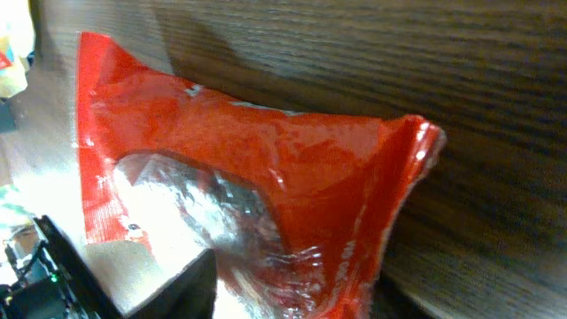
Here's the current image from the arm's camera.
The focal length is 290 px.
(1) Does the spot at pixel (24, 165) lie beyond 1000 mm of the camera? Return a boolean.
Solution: false
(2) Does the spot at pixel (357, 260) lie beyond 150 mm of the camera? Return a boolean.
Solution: false
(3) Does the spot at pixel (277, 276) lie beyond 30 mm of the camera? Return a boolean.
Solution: true
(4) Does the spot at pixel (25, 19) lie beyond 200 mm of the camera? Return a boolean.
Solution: true
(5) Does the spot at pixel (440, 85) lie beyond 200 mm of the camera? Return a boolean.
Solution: false
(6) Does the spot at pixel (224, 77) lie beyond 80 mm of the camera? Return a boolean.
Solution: true
